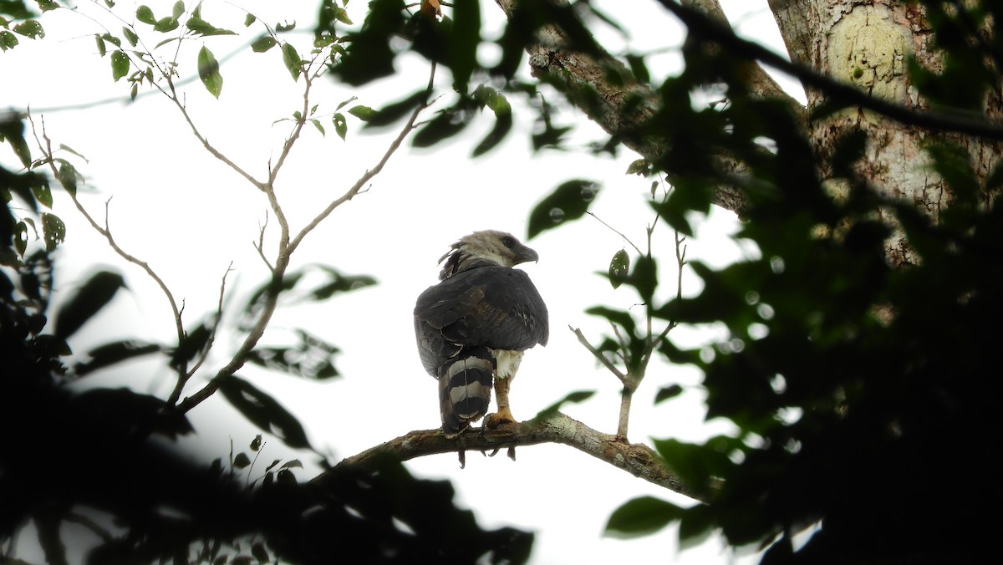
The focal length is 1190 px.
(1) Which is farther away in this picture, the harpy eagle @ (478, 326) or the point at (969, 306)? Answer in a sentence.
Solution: Of the two, the harpy eagle @ (478, 326) and the point at (969, 306), the farther is the harpy eagle @ (478, 326).
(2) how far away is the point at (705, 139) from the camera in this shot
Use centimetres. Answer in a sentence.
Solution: The camera is separated from the point at (705, 139) by 203.5 cm.
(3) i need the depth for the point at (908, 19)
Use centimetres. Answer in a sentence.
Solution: From the viewpoint of this photo, the point at (908, 19) is 329.8 cm away.
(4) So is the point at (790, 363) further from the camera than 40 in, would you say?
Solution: Yes
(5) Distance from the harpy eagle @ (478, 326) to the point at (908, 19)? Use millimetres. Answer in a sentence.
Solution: The distance of the point at (908, 19) from the harpy eagle @ (478, 326) is about 1956 mm.
